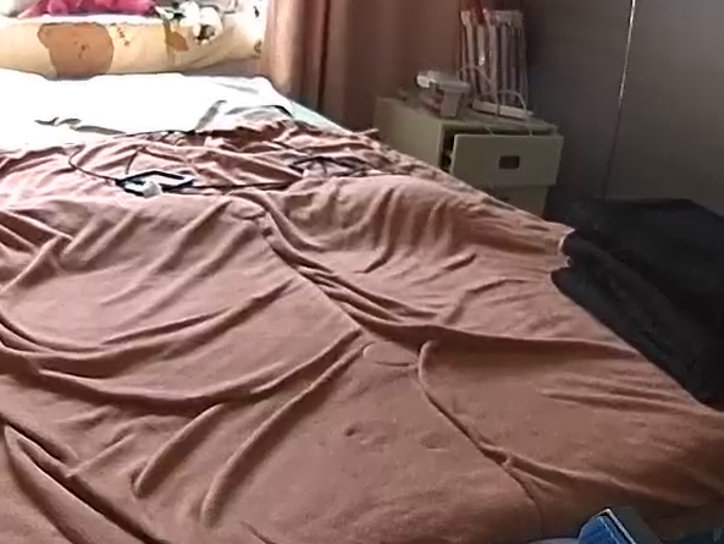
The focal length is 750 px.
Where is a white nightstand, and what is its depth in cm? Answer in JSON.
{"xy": [507, 157], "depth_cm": 191.0}
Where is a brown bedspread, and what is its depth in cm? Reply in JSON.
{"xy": [215, 444], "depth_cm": 53.4}
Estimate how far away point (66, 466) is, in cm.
49.8
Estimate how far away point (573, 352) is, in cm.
69.6
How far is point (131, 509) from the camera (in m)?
0.46
